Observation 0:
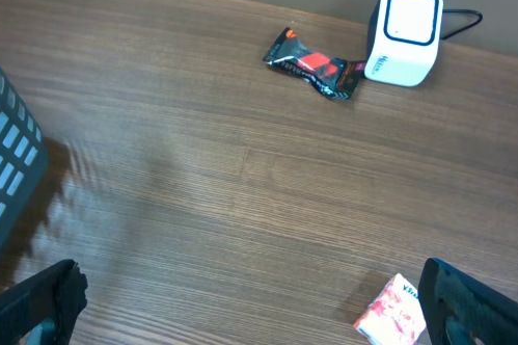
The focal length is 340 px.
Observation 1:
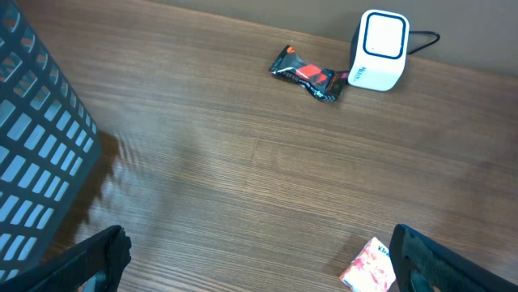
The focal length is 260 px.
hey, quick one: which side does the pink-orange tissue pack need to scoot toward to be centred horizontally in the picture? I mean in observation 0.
left
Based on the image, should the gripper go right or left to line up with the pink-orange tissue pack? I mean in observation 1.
right
